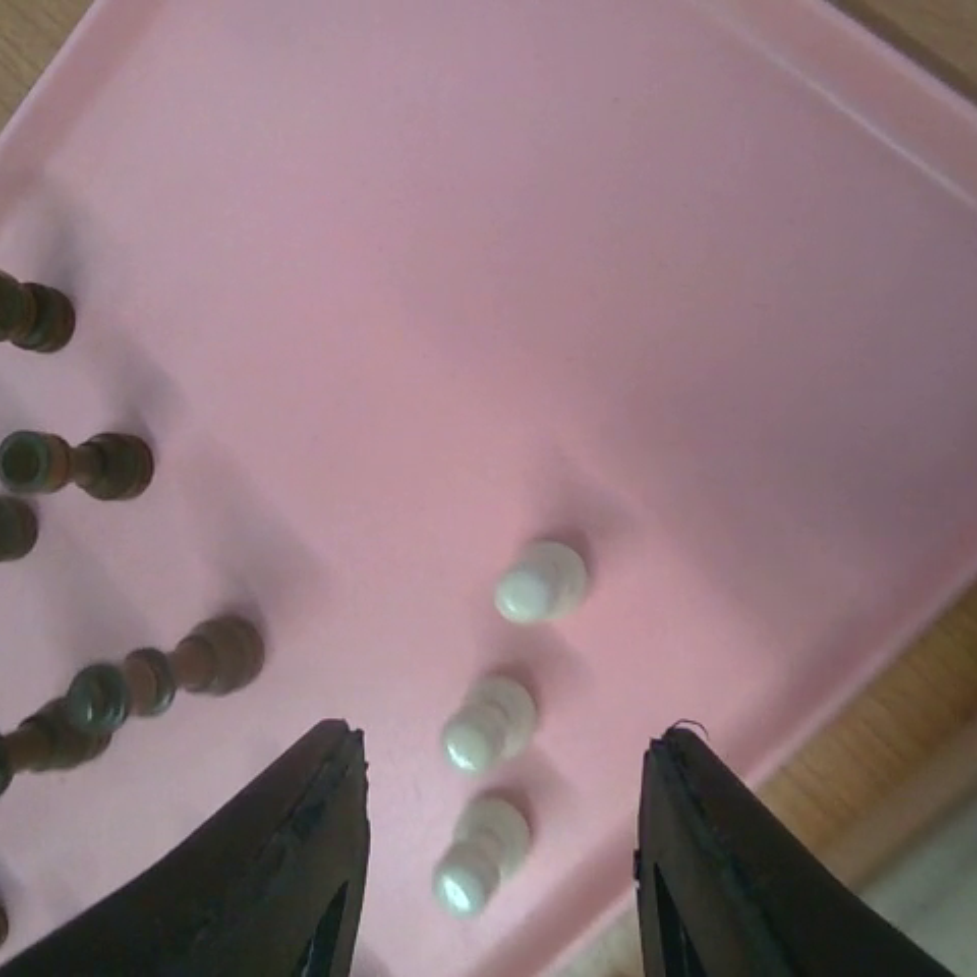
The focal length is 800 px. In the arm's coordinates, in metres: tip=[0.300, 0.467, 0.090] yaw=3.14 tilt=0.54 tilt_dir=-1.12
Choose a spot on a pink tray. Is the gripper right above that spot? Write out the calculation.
Pink tray: pixel (684, 285)
Spot straight below the gripper: (600, 665)
Gap right in the picture ≈ 0.017 m
Gap up in the picture ≈ 0.077 m
Picture right, in the arm's axes = (cos(yaw), sin(yaw)) = (cos(3.14), sin(3.14)) = (-1.000, 0.002)
Picture up, in the arm's axes = (-sin(yaw), cos(yaw)) = (-0.002, -1.000)
Move = gap right · picture right + gap up · picture up = 0.017 · (-1.000, 0.002) + 0.077 · (-0.002, -1.000) = (-0.017, -0.077) m
New position = tip + move = (0.300, 0.467) + (-0.017, -0.077) = (0.283, 0.390) m
Length of the move = √((-0.017)² + (-0.077)²) = 0.079 m
Lined up (within 0.02 m)? 0.079 ≥ 0.02, so no
